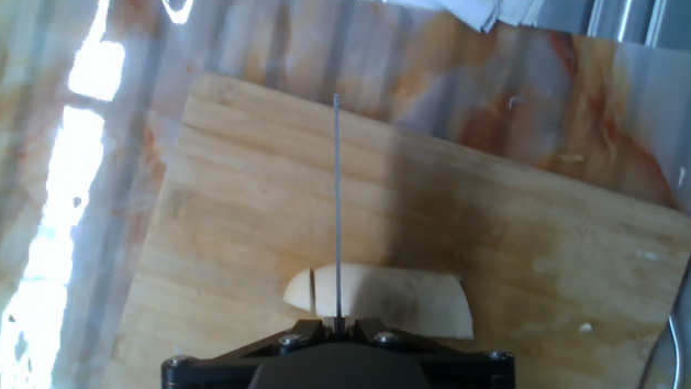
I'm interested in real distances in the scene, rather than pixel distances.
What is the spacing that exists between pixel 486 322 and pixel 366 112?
0.15 m

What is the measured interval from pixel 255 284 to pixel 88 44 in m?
0.19

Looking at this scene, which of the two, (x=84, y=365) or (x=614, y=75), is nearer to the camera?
(x=614, y=75)

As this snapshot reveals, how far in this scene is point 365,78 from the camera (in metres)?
0.32

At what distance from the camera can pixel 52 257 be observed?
13.36 inches

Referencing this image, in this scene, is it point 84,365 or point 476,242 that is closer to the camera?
point 476,242

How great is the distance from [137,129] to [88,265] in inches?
3.86

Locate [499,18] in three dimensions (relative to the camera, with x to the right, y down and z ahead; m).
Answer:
(0.097, -0.111, 0.313)

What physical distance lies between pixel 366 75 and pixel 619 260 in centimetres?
19.5

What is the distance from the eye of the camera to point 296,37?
1.066 ft

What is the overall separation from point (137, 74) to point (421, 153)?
19.4cm

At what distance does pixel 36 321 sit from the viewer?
34.2cm

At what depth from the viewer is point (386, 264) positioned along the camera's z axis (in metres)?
0.31

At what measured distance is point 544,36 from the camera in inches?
12.32

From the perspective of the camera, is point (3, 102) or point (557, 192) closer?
point (557, 192)

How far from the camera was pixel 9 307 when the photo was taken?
0.34m

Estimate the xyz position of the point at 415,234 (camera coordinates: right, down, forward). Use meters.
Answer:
(0.044, 0.025, 0.311)

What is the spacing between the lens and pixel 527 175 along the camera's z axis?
307 mm

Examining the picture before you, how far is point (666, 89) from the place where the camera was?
0.31 m

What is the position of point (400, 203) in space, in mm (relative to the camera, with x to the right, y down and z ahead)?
(35, 6, 311)

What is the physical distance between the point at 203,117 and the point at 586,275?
258 mm
